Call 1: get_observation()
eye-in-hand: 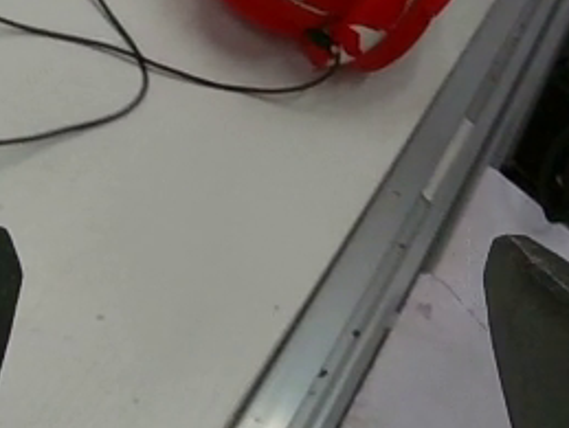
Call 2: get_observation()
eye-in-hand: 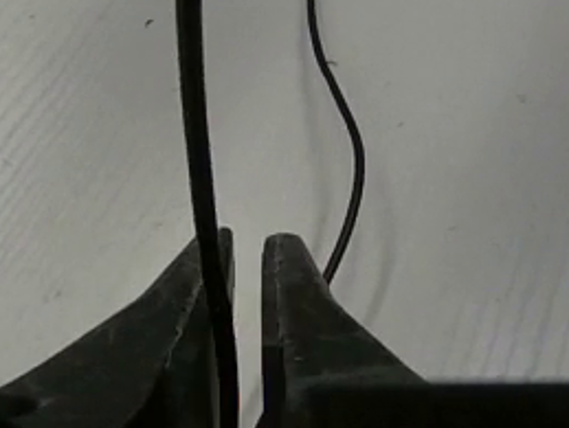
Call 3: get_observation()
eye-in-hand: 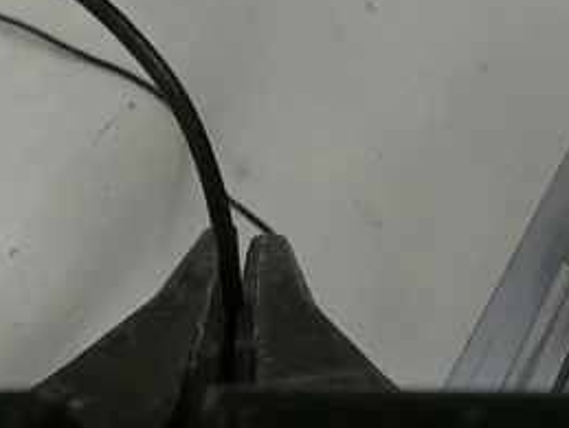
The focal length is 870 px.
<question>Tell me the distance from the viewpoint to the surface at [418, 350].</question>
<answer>321 millimeters</answer>
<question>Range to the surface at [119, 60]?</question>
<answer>327 millimeters</answer>
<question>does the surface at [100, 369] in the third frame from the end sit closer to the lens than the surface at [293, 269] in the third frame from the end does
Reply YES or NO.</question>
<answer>YES</answer>
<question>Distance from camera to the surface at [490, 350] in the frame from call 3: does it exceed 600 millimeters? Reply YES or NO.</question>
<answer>NO</answer>
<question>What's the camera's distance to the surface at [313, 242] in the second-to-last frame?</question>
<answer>231 millimeters</answer>
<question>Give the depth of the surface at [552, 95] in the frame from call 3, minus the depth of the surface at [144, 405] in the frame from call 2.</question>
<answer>301 millimeters</answer>
